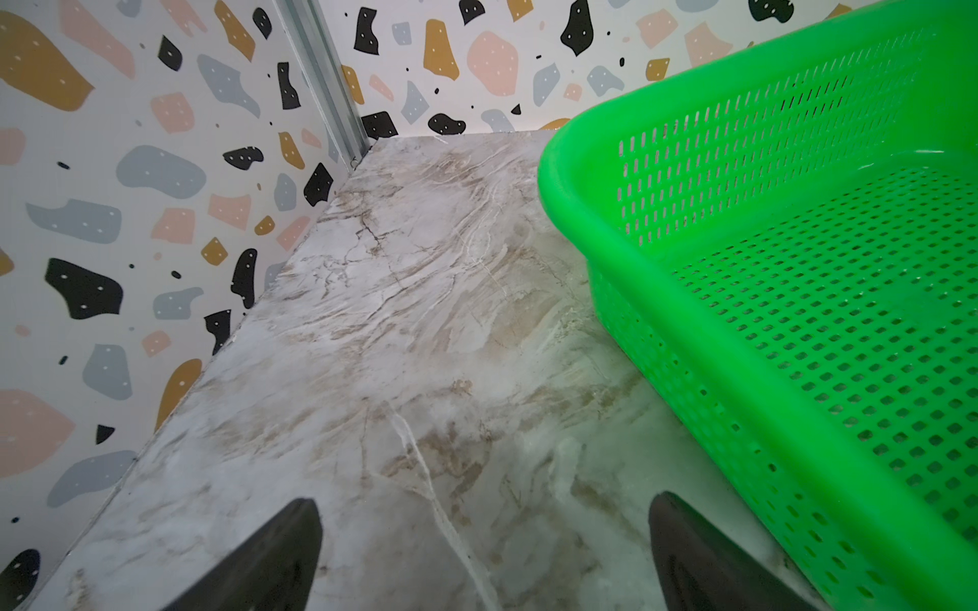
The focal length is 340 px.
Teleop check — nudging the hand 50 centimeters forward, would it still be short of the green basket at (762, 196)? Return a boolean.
false
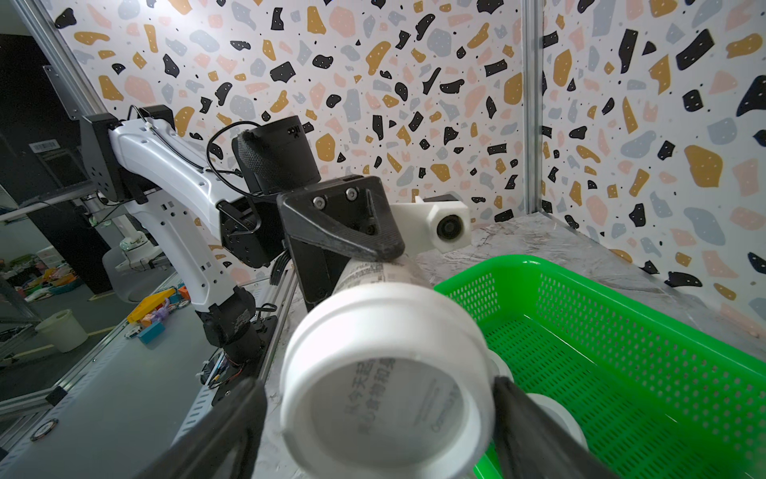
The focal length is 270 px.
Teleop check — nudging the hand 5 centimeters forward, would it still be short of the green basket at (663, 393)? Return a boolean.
true
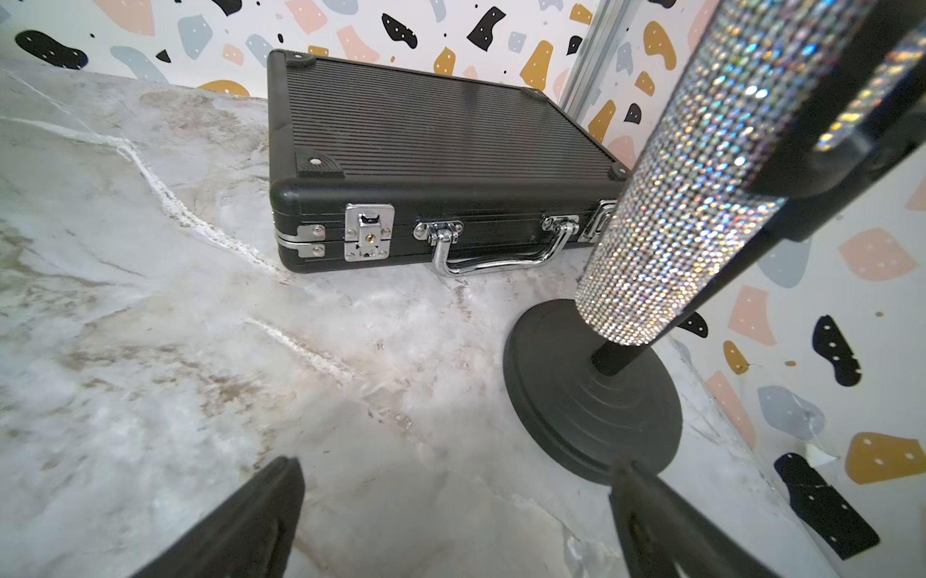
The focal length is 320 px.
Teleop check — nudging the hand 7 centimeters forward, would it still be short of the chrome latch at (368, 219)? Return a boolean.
true
